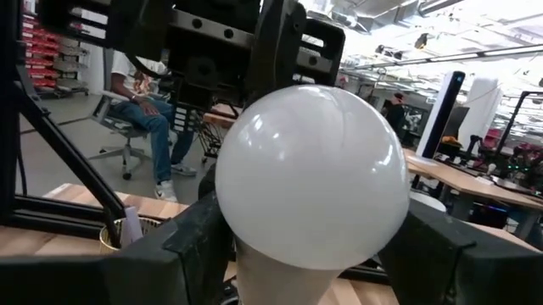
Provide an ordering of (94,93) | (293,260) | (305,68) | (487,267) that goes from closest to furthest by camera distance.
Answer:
(487,267), (293,260), (305,68), (94,93)

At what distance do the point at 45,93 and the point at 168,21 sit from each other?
4.70 meters

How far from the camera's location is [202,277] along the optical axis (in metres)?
0.07

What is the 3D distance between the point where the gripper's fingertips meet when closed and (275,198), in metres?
0.04

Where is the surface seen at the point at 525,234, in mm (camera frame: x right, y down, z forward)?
(2131, 705, 2273)

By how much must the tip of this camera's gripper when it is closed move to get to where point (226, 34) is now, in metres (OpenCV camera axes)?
(-0.039, -0.094, 0.070)

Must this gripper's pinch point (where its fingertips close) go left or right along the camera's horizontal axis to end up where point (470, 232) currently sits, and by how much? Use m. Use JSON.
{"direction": "right", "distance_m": 0.037}

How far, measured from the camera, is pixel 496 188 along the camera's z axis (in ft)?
7.64

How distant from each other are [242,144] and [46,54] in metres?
4.88

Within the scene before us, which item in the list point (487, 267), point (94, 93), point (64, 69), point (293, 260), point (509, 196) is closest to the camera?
point (487, 267)

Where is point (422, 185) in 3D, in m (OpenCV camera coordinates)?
(2.066, 0.476, 3.695)

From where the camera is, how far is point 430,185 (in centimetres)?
367.9

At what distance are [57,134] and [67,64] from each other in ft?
15.05

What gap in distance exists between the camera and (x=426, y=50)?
466.9 cm

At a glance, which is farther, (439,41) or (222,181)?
(439,41)

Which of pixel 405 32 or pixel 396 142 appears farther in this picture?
pixel 405 32

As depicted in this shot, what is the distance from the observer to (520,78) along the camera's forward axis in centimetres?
377.7

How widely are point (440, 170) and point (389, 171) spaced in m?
2.79

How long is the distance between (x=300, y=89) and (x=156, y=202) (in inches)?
24.43

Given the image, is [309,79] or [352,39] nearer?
[309,79]

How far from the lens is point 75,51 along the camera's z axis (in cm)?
409.5

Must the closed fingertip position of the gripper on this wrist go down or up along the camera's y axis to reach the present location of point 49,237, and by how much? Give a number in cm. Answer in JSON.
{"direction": "down", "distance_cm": 12.4}

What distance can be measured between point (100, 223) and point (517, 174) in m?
3.53

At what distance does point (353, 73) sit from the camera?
5.12 m

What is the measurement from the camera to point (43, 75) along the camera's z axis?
367.4cm

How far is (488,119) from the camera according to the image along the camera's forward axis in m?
3.65

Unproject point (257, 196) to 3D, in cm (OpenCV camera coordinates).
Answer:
(-0.3, 1.2, 7.3)
